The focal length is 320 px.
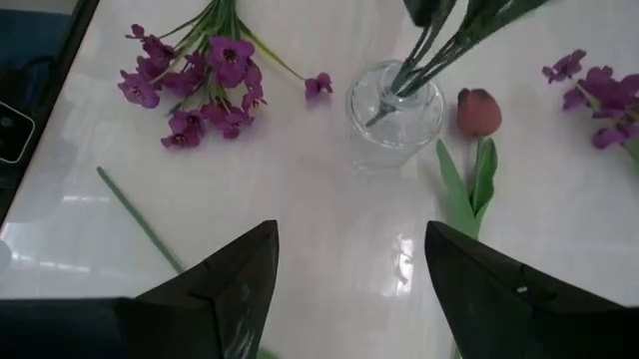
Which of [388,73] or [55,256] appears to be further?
[55,256]

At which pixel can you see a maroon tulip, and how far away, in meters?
[477, 113], 0.282 meters

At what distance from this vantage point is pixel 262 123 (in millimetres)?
301

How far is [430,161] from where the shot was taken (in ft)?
0.962

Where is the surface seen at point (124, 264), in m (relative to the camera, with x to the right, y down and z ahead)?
(-0.161, 0.067, 0.258)

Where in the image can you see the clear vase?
(393,105)

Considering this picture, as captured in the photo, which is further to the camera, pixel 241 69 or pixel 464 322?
pixel 241 69

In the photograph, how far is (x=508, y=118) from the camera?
309 mm

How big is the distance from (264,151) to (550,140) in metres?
0.269

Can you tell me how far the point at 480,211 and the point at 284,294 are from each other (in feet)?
0.571

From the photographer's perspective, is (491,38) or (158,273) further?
(491,38)

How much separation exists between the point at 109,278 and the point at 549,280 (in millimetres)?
294

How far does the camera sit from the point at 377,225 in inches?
10.79

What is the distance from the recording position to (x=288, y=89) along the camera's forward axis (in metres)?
0.314

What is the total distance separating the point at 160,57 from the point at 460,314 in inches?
11.54

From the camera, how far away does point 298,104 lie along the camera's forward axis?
1.013 ft

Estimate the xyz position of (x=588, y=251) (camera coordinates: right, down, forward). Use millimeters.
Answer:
(224, 60, 271)

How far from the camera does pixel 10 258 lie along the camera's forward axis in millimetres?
257

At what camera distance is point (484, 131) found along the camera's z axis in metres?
0.282
